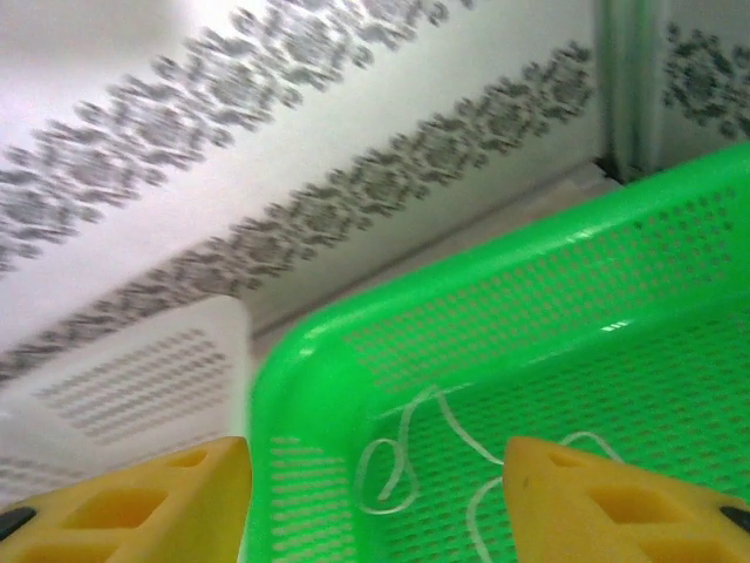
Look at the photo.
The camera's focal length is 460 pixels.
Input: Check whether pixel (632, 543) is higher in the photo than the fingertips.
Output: No.
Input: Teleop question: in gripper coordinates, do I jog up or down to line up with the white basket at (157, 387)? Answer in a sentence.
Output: In the gripper's own frame, the vertical direction toward the white basket at (157, 387) is down.
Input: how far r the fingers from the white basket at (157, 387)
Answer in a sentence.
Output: From the end effector fingertips to the white basket at (157, 387) it is 34.5 cm.
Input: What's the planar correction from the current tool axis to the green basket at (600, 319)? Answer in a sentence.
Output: The sideways and vertical offset from the gripper's axis to the green basket at (600, 319) is 14.9 cm to the right and 7.9 cm down.
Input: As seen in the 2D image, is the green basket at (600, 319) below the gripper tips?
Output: No.
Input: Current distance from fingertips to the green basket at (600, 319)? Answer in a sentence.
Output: Measured at the fingertips, my distance to the green basket at (600, 319) is 25.7 cm.
